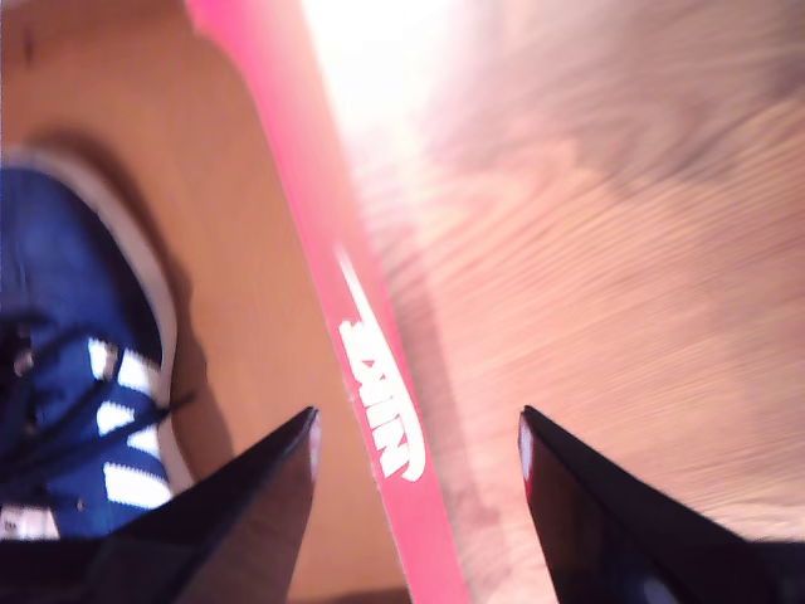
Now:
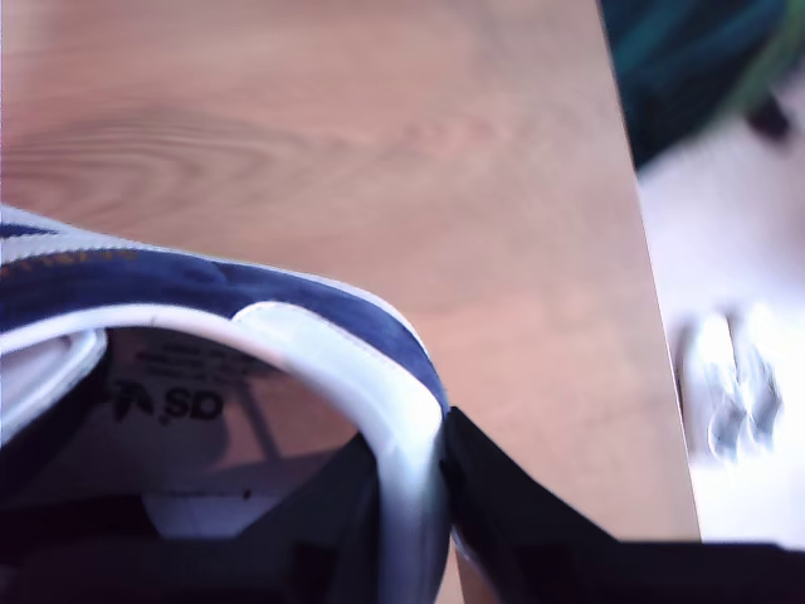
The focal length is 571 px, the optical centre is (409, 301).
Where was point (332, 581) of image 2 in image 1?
on the gripper
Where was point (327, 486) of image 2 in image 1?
on the gripper
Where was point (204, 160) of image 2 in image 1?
[697, 96]
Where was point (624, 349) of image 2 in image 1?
out of view
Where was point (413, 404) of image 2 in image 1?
moved
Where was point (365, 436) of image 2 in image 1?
on the gripper
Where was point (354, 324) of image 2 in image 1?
moved
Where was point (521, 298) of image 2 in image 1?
out of view
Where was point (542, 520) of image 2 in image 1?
on the gripper
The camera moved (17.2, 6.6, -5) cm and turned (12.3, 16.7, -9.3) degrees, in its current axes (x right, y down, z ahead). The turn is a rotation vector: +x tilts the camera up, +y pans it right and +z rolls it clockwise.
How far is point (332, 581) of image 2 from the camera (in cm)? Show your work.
In image 1: it moves with the camera, so can't triangulate
Estimated depth ≈ 7.4 cm
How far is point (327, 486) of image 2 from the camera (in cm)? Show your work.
In image 1: it moves with the camera, so can't triangulate
Estimated depth ≈ 9.3 cm
